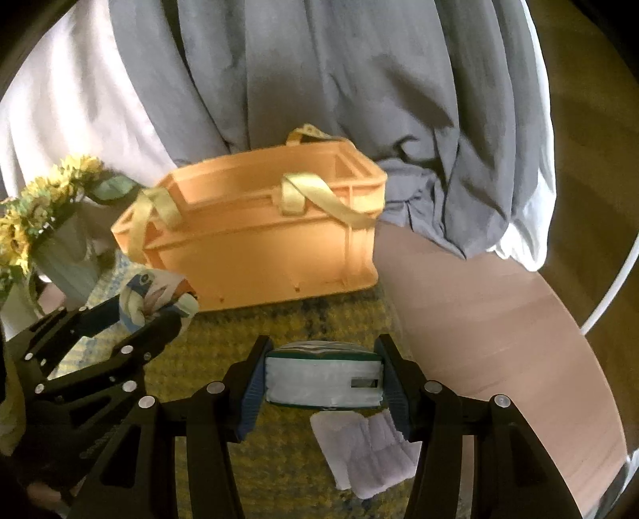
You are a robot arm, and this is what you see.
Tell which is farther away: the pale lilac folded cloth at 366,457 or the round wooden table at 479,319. The round wooden table
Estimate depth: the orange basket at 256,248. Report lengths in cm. 24.2 cm
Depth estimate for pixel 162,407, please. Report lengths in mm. 62 mm
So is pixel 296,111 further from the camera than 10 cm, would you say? Yes
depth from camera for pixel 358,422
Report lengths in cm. 14.1 cm
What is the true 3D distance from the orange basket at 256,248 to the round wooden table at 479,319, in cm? 27.6 cm
